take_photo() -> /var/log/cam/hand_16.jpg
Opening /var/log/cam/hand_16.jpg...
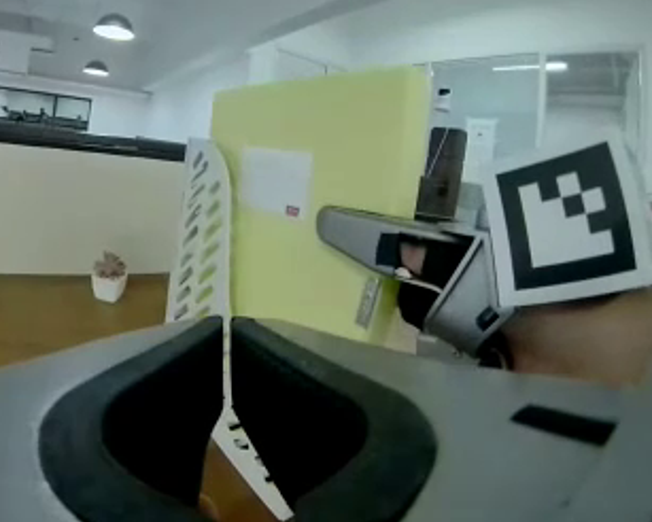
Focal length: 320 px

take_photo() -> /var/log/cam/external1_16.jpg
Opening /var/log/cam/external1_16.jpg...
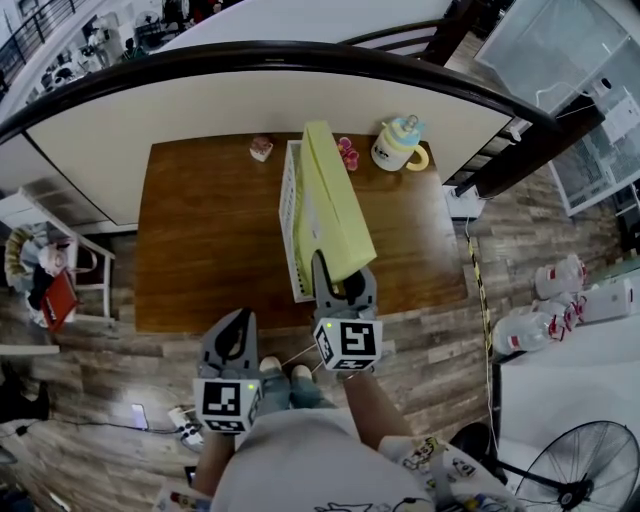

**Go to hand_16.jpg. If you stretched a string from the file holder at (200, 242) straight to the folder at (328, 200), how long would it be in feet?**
~0.5 feet

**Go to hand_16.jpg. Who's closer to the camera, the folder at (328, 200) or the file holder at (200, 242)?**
The folder is in front.

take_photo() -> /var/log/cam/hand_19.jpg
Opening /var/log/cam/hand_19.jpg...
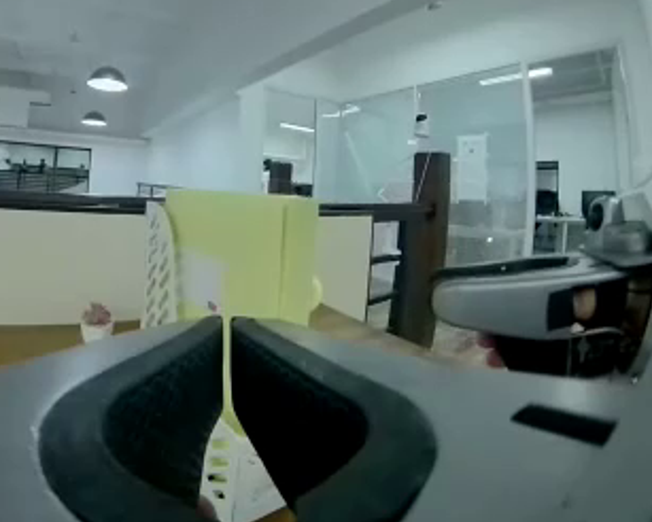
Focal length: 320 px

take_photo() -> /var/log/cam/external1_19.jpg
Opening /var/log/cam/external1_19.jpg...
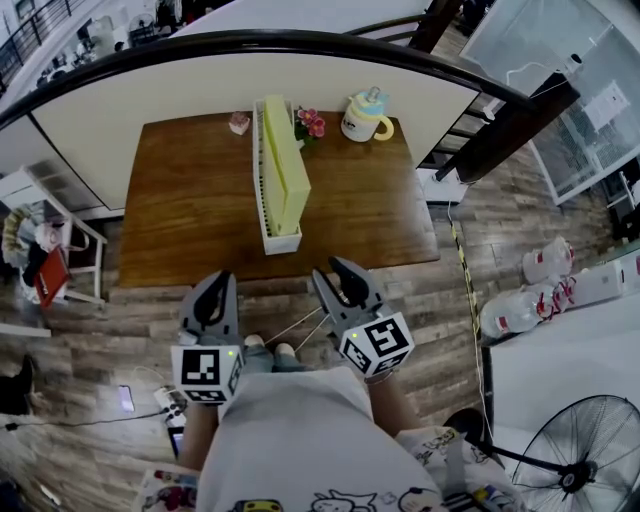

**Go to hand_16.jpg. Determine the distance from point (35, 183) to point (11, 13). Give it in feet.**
They're about 19.2 feet apart.

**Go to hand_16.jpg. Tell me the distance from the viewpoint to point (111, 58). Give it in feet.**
Approximately 12.9 feet.

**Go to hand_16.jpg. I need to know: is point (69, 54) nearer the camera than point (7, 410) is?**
no

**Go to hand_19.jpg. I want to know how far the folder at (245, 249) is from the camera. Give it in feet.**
Estimated at 0.9 feet.

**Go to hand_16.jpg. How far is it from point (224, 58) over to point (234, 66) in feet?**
Straight line: 0.6 feet.

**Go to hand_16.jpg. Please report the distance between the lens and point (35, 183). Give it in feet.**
Around 1.3 feet.

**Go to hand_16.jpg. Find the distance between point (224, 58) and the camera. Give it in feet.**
Maybe 10.0 feet.

